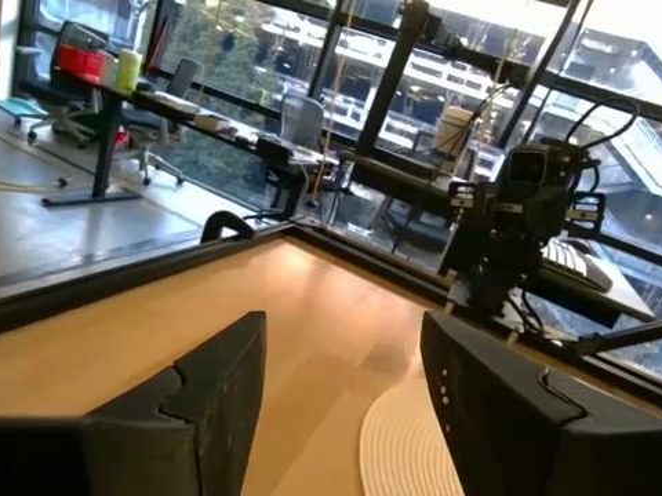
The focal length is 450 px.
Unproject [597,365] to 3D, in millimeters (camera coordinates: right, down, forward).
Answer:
(415, 184, 712)

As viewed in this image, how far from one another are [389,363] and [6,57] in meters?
5.668

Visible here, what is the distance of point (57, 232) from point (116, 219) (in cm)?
51.0

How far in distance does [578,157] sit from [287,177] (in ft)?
7.101

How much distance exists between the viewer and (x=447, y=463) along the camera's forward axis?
0.385 meters

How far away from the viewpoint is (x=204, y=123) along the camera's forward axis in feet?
7.518

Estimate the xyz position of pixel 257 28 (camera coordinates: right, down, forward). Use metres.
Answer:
(-0.653, -1.938, 3.902)

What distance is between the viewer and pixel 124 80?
97.73 inches

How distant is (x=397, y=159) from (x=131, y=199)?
2856mm

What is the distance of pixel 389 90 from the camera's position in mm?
1174

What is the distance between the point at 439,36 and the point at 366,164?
1.297 ft

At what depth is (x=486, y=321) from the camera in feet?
2.416

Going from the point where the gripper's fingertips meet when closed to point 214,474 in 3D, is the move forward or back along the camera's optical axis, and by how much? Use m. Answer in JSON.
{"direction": "back", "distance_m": 0.046}

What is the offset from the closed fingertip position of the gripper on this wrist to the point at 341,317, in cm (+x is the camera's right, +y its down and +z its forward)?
(0.9, 7.2, 48.4)

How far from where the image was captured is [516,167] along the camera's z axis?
60.2 centimetres

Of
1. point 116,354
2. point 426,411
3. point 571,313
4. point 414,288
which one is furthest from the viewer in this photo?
point 571,313

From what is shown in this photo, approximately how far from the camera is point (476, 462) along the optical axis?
8.1 cm

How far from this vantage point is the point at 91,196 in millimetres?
3132

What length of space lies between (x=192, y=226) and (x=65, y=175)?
3.656 ft

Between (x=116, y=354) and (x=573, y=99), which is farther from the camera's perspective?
(x=573, y=99)

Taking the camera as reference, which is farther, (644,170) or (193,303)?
(644,170)

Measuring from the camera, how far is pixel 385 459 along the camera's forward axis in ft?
1.188

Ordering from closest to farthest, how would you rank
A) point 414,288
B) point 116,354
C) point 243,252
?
point 116,354, point 243,252, point 414,288

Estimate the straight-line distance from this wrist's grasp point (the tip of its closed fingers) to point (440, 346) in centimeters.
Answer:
2.4

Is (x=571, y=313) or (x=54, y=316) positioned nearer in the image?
(x=54, y=316)

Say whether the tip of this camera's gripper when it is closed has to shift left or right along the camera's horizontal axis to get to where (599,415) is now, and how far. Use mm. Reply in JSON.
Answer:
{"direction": "right", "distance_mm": 31}

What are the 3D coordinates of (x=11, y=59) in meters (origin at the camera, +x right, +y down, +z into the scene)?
(-3.360, -1.983, 4.491)
